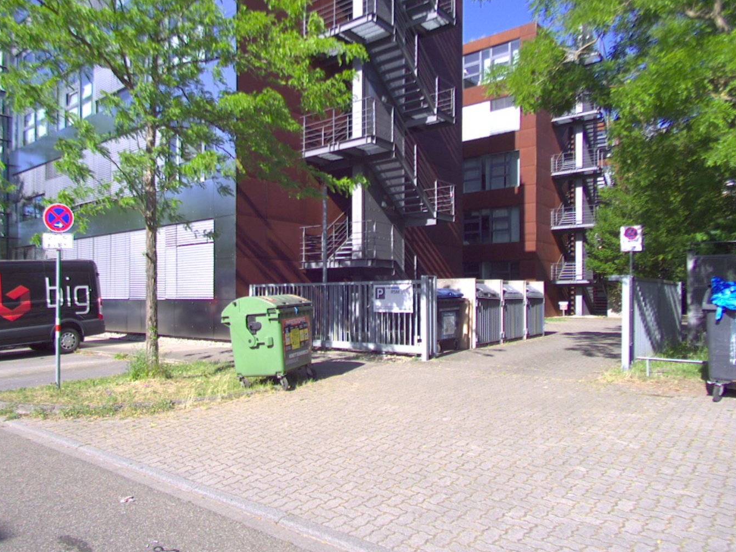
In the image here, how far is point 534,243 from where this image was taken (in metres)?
33.3

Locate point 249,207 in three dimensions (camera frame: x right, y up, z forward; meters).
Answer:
(-3.27, 1.82, 14.91)

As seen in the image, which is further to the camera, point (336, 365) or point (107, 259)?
point (107, 259)

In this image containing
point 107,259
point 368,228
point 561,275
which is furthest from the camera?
point 561,275

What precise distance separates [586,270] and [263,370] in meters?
31.5

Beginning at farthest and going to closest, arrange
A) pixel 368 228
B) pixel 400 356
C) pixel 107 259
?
pixel 107 259 > pixel 368 228 > pixel 400 356

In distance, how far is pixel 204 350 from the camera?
44.8ft

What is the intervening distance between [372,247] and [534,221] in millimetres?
18742

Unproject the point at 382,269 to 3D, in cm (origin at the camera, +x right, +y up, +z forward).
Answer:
(38, 17, 1606)

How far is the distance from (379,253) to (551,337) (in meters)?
5.88

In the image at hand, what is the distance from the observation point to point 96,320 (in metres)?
14.6

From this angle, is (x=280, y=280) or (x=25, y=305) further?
(x=280, y=280)

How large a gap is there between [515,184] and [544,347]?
21902 millimetres

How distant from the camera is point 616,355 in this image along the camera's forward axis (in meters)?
13.0

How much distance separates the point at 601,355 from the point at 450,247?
1218cm

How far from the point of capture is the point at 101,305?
1491 cm

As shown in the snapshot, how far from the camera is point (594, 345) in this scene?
15.1m

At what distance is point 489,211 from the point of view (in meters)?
35.1

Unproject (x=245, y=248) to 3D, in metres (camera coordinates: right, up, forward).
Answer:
(-3.34, 0.73, 14.81)

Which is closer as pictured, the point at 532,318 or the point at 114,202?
the point at 114,202

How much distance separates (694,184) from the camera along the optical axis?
58.8 ft

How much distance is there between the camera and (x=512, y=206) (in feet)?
112

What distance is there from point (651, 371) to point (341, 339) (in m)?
6.37
